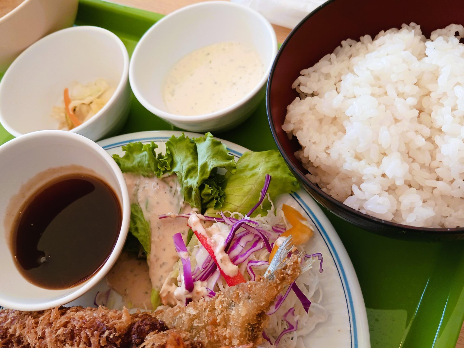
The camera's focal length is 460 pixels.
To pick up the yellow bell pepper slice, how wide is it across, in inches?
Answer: around 0.6 inches
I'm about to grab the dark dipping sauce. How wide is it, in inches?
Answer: around 2.7 inches
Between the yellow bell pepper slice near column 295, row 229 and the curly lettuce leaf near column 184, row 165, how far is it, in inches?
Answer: around 2.8 inches
